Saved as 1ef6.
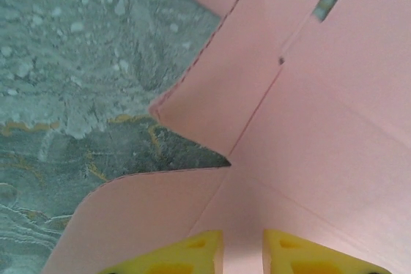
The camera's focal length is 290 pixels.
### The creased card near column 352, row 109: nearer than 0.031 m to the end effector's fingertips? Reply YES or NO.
NO

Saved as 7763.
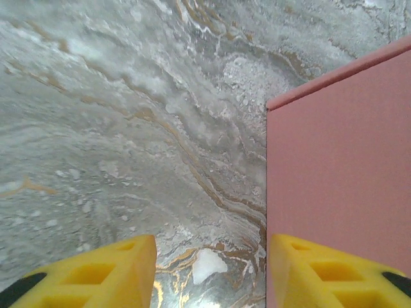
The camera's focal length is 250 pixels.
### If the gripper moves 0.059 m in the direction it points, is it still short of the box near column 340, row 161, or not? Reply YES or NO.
NO

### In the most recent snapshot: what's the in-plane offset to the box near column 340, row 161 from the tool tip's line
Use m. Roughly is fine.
right: 0.06, up: 0.02

